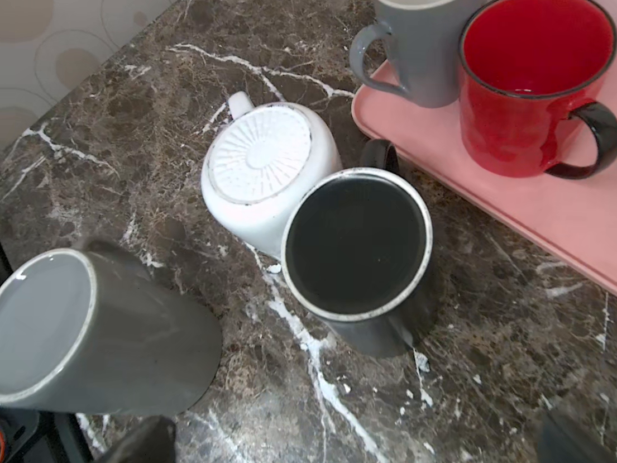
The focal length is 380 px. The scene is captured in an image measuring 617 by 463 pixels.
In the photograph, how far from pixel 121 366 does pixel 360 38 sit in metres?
0.239

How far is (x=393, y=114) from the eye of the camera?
1.080 feet

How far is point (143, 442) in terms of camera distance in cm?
9.0

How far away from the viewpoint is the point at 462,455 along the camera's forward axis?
8.44 inches

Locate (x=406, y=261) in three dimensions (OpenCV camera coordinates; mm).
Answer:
(48, 13, 175)

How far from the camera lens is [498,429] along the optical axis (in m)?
0.213

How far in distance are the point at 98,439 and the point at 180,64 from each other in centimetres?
37.2

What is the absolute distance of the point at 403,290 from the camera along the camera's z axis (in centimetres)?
16.9

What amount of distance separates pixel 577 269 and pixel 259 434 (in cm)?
23.2

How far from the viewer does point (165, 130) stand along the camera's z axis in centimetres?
42.7

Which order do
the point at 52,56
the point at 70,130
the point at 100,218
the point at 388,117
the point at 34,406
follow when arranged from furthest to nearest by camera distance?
the point at 52,56
the point at 70,130
the point at 100,218
the point at 388,117
the point at 34,406

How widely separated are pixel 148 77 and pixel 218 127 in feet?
0.482

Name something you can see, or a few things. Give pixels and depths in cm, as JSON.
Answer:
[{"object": "table", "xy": [486, 352], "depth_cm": 23.1}]

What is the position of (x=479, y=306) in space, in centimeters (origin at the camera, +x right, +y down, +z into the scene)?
(11.7, 4.8, 24.3)

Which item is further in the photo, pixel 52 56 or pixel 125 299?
pixel 52 56

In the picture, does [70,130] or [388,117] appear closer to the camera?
[388,117]

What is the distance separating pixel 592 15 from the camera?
205 mm

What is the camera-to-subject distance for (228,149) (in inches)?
10.12
